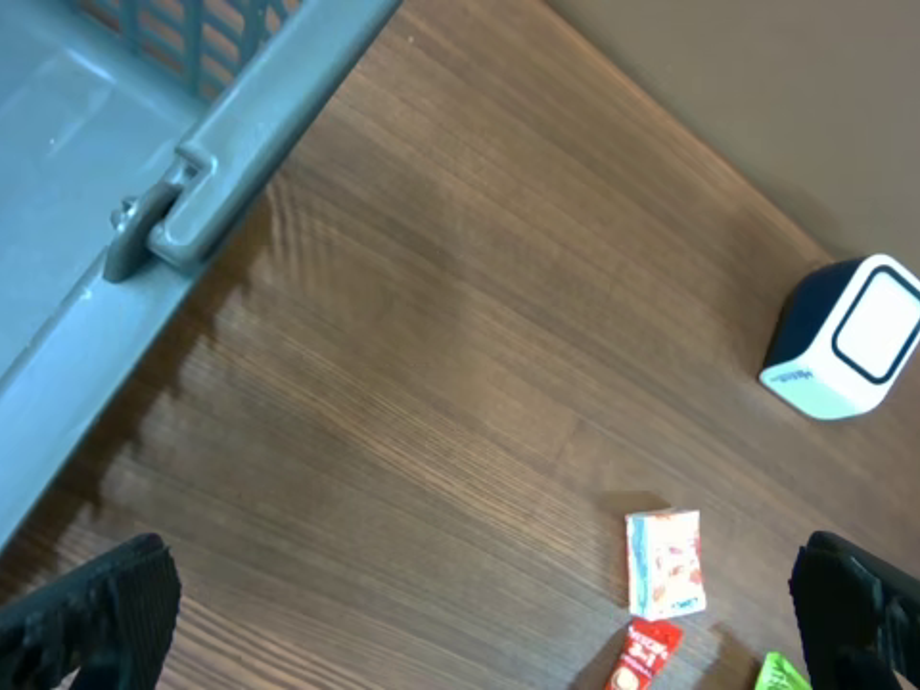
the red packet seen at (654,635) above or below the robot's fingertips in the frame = Below.
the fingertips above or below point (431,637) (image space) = Above.
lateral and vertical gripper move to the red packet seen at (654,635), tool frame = Right by 120 millimetres / down by 314 millimetres.
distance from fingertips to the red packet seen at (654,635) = 413 millimetres.
